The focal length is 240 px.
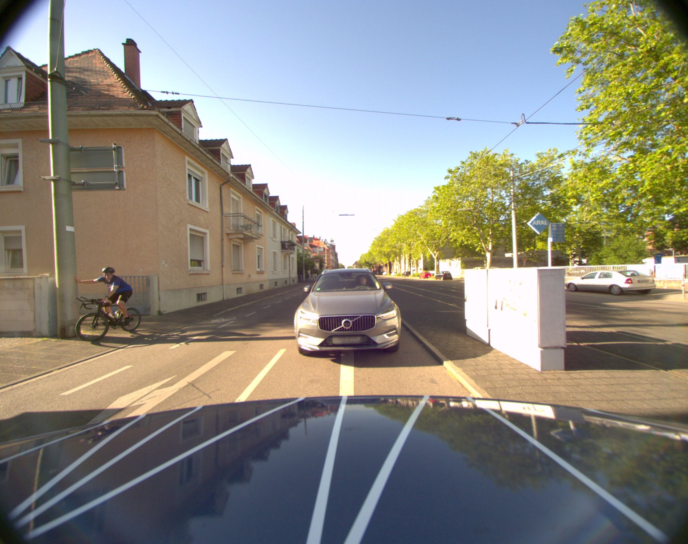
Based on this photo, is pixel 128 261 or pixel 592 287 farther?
pixel 592 287

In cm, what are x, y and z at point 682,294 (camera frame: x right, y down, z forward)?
(1799, 103, 1288)

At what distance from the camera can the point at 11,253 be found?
9.63 meters

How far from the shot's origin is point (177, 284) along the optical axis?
1032 centimetres

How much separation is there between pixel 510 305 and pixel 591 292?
1828 centimetres

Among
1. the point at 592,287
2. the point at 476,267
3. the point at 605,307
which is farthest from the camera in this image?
the point at 476,267

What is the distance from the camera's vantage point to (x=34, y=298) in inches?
228

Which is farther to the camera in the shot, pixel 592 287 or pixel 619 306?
pixel 592 287

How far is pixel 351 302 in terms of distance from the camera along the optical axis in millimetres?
4641

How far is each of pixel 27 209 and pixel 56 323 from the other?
7.22m

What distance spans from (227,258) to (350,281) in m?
11.6

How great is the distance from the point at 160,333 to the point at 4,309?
3152mm

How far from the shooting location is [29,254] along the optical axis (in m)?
9.26

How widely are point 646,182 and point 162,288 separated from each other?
2236cm

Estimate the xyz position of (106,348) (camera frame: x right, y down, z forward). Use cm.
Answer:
(-575, 177, 581)

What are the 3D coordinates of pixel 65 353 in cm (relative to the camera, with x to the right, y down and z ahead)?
(-619, 175, 535)

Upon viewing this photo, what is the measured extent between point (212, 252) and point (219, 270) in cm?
116

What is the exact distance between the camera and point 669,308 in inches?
359

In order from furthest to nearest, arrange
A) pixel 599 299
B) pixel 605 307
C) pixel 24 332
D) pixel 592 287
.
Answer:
pixel 592 287, pixel 599 299, pixel 605 307, pixel 24 332

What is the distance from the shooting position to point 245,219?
48.5ft

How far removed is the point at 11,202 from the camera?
9.19 metres

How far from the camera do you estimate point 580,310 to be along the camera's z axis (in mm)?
8360

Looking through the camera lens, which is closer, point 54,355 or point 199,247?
point 54,355
